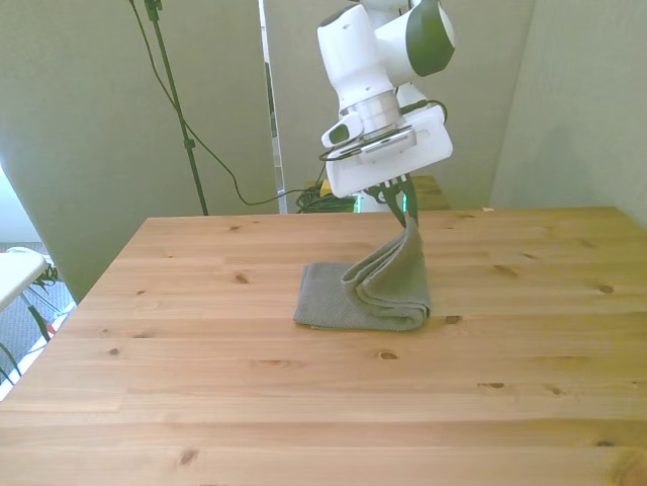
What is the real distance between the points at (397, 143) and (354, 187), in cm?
9.5
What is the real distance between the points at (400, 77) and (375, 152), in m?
0.127
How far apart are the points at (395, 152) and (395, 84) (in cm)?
12.1
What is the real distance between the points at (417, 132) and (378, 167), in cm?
7.8
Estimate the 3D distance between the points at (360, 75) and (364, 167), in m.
0.133
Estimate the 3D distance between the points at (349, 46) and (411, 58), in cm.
10.6
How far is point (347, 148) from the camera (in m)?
0.610
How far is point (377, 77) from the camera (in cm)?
57.4
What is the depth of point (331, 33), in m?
0.559
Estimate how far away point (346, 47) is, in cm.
55.7
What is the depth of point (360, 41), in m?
0.555
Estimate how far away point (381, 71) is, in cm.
57.9
